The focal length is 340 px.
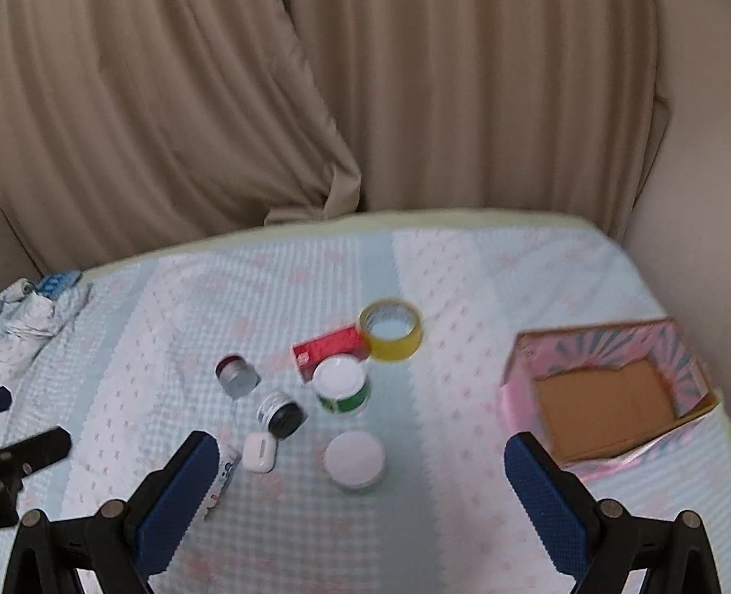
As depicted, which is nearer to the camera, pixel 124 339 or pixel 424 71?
pixel 124 339

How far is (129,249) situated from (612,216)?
1543 millimetres

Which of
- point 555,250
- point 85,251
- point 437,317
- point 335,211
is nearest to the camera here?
point 437,317

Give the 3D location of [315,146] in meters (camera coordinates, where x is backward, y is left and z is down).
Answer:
(-0.747, 0.117, -0.362)

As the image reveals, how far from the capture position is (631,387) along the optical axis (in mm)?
393

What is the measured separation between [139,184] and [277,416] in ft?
2.702

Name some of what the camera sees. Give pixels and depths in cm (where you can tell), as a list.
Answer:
- white-lidded tub (355, 460): 35.5 cm
- pink cardboard box (607, 390): 39.8 cm
- wall (718, 184)

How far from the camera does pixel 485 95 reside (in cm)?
68.8

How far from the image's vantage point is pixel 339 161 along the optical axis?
0.747 meters

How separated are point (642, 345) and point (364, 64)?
31.25 inches

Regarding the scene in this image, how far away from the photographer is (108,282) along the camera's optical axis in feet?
2.471

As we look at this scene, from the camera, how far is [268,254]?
0.728 m

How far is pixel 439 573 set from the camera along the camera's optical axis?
0.866 ft

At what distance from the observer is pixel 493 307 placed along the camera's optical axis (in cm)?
55.2

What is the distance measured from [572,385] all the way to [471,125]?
639 mm

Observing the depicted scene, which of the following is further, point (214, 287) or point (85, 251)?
point (85, 251)

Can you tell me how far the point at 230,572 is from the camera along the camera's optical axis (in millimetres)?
267

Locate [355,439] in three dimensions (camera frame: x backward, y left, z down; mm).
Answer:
(-374, 12, 168)
